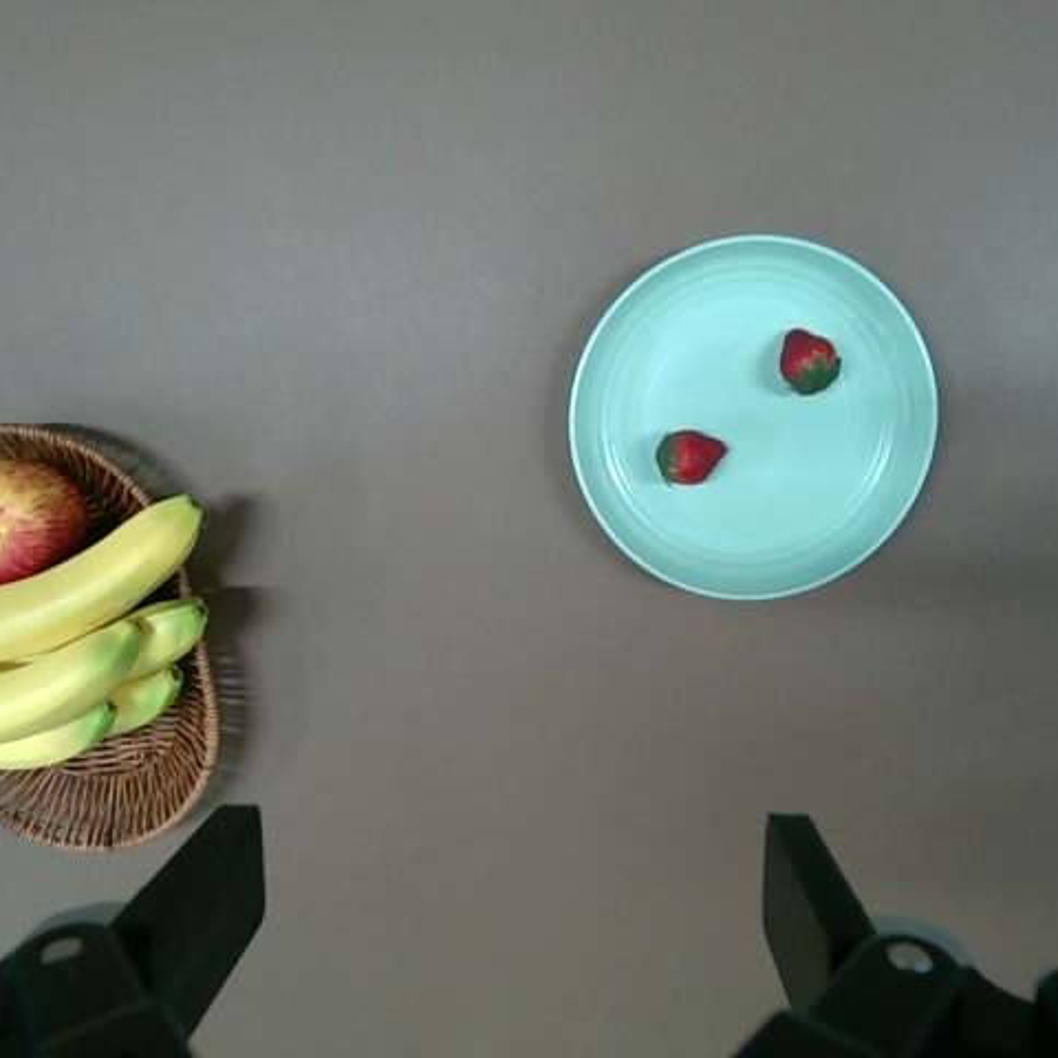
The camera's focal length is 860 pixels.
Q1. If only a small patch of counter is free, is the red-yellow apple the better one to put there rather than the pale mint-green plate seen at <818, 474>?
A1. Yes

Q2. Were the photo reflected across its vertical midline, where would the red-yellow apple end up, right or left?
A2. Right

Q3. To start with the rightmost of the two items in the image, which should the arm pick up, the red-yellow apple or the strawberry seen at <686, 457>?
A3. The strawberry

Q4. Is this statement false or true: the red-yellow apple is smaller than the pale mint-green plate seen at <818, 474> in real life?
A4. True

